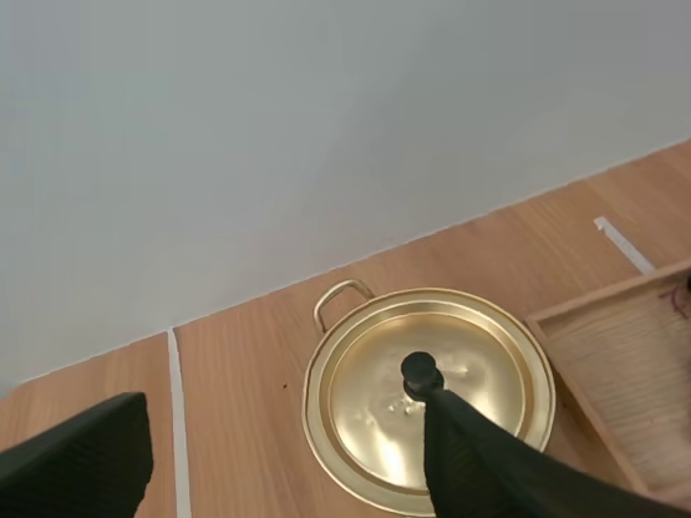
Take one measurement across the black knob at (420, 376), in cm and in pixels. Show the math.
Actual size ≈ 2.5 cm
Opposite edges: (403, 385), (438, 368)
Size in pixels = √((438 - 403)² + (385 - 368)²) = 39 px
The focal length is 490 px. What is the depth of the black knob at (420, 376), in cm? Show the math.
Depth = focal length × actual size / size in pixels = 490 × 2.5 / 39 = 31.4 cm
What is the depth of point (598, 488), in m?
0.068
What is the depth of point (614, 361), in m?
0.377
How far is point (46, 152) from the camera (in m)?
0.352
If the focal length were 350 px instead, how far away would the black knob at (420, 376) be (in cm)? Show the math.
Depth = focal length × actual size / size in pixels = 350 × 2.5 / 39 = 22.4 cm
